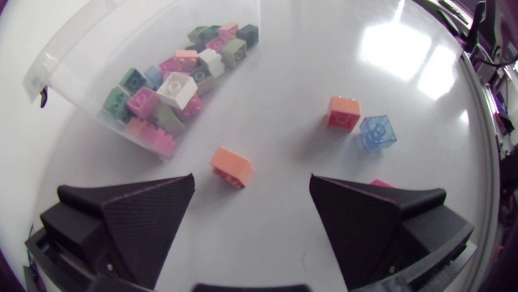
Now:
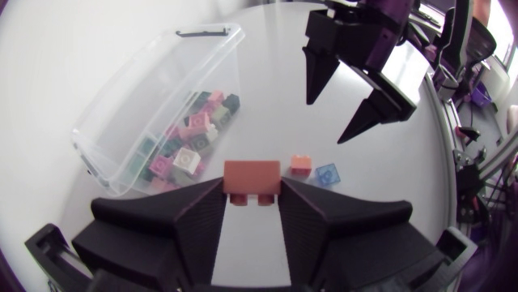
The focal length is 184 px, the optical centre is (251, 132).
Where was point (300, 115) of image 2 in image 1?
[335, 57]
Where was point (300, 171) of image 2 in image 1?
[342, 120]
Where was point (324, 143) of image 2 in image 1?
[368, 92]
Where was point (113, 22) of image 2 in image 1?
out of view
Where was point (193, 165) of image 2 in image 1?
[184, 95]
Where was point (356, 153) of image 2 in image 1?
[407, 111]
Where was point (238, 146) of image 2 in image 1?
[253, 84]
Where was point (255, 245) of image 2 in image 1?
[265, 230]
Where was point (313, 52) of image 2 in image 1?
out of view
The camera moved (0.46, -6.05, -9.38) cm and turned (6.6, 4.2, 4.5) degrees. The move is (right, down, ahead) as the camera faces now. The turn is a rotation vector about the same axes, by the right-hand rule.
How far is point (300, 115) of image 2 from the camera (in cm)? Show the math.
Match in image 1: (335, 57)
Lens distortion: too large to triangulate
Depth ≈ 35.5 cm
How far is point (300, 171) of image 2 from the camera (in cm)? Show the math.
Match in image 1: (342, 120)
Lens distortion: too large to triangulate
Depth ≈ 27.3 cm
